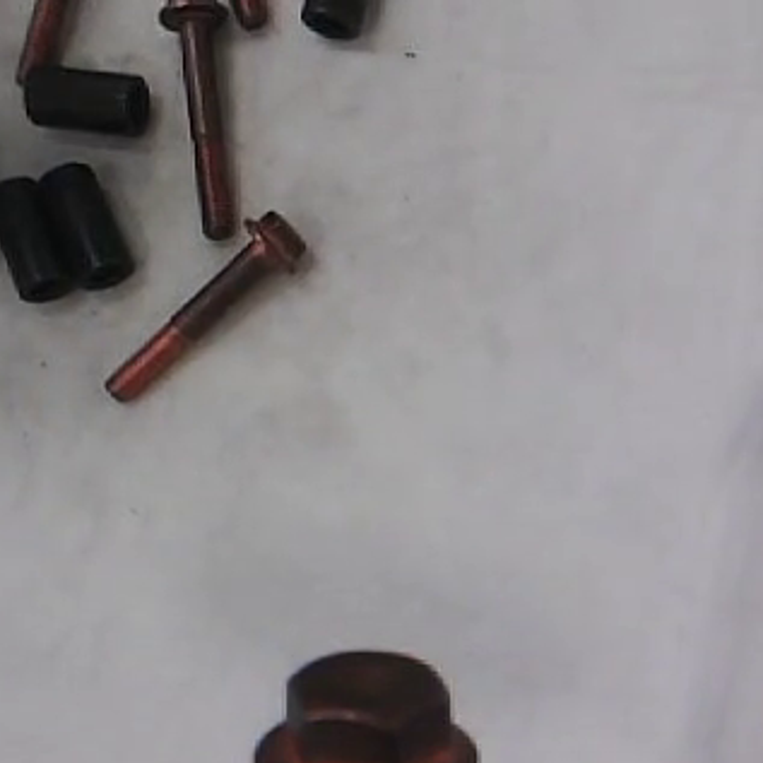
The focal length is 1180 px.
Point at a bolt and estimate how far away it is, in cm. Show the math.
Location: (275, 251)
Edges: (136, 398), (289, 224)
Apparent size = √((289 - 136)² + (398 - 224)²) = 232 px
Physical size ≈ 7.1 cm
Distance from the camera = focal length · physical size / apparent size = 1180 · 7.1 / 232 = 36.1 cm
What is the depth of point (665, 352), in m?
0.337
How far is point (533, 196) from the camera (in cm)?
34.6
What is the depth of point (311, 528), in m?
0.354
